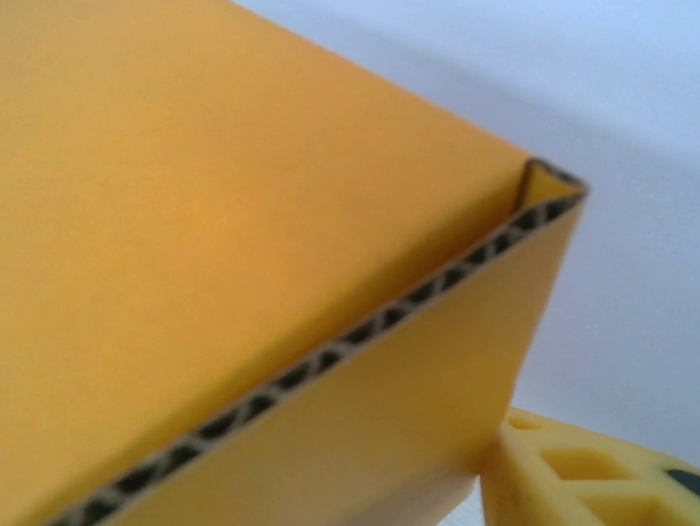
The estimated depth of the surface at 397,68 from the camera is 29.3 centimeters.
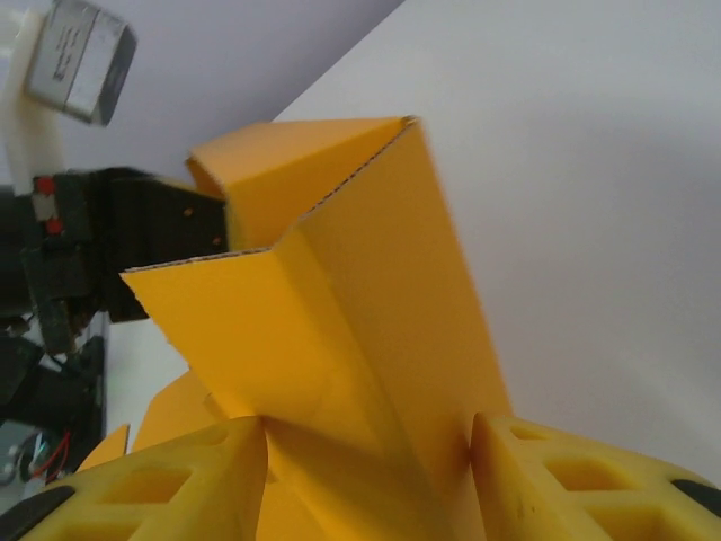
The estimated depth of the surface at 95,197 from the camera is 18.5 centimeters.
